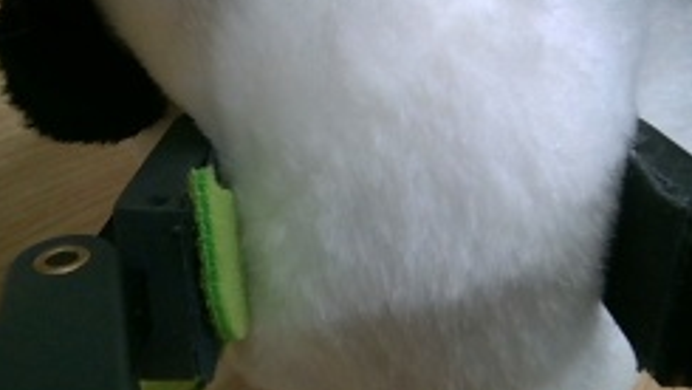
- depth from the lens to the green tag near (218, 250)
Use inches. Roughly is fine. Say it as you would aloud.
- Three inches.
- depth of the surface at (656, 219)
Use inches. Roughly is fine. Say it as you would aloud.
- Three inches.
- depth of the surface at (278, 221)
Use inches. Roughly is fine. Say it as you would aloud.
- Three inches.
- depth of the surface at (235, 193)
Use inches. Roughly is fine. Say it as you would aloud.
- Four inches.
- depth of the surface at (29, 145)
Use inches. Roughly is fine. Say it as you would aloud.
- Six inches.
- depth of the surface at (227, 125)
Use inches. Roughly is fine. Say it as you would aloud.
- Three inches.
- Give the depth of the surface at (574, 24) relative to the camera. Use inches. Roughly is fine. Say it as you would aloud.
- Four inches.
